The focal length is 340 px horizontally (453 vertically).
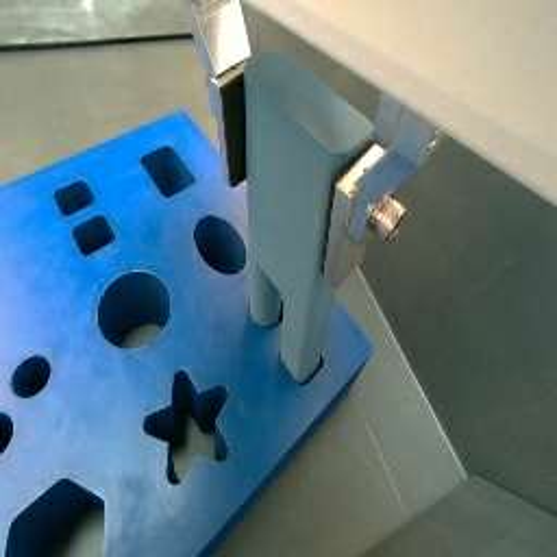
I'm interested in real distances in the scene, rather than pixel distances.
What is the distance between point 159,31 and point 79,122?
0.521 ft

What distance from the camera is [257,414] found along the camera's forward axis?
196 millimetres

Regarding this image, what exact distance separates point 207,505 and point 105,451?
0.057 meters

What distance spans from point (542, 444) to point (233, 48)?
0.240 meters

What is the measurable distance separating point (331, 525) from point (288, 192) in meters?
0.173

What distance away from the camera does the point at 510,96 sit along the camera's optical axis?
61mm

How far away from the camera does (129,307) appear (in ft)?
0.803

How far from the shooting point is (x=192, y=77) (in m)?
0.417

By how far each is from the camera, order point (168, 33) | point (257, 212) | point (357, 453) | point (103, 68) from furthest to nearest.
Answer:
point (168, 33), point (103, 68), point (357, 453), point (257, 212)

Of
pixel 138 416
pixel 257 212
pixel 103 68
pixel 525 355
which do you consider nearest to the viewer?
pixel 257 212

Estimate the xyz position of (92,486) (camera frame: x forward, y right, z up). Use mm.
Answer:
(166, -89, -77)

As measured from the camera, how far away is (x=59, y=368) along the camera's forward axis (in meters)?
0.191

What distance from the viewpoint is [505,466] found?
22.3 cm

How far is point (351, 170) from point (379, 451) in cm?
18.8

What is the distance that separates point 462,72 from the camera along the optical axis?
0.214ft

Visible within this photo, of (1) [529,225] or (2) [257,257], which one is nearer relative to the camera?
(2) [257,257]

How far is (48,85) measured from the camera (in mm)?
373

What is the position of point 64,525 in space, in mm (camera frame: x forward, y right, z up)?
(192, -119, -106)

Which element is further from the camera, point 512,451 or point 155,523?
point 512,451

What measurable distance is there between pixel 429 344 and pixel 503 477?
7.9 centimetres

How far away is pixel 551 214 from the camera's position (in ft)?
0.640

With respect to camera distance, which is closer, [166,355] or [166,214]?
[166,355]

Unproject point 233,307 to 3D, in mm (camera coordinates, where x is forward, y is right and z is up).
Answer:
(224, -25, -15)
